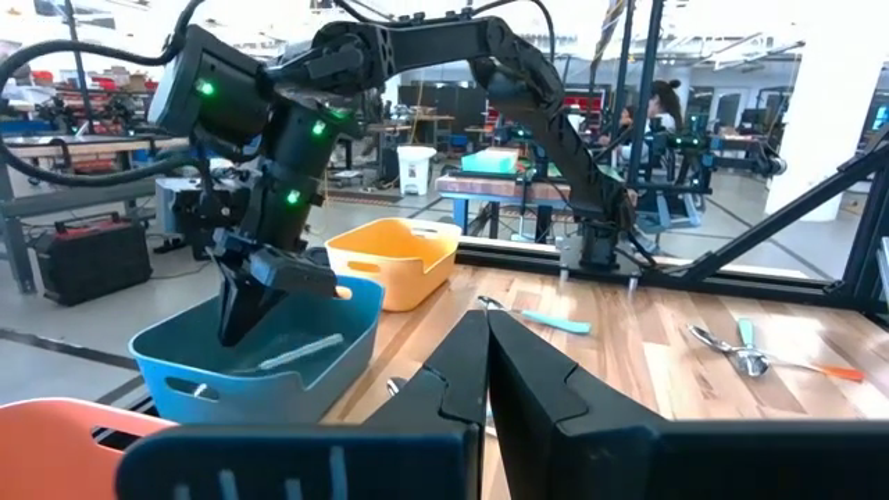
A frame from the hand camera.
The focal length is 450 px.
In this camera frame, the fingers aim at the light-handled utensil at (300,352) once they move down.
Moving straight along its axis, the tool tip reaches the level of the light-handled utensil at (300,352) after 30.8 centimeters.
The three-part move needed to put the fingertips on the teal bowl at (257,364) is 20.2 centimeters to the left, 20.3 centimeters down and 28.9 centimeters forward.
